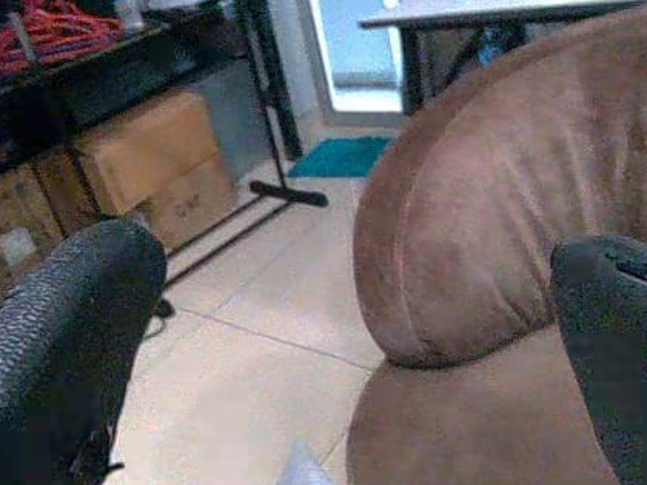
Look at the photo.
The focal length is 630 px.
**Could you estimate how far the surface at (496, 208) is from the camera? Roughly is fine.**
74 cm.

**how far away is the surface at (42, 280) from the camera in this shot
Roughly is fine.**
Looks like 8 cm.

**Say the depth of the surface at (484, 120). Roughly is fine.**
Approximately 75 cm.

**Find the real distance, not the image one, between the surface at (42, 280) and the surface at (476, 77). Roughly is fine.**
About 78 cm.

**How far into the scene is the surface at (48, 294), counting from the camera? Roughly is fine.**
Approximately 7 cm.

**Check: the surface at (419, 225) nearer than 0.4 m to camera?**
no

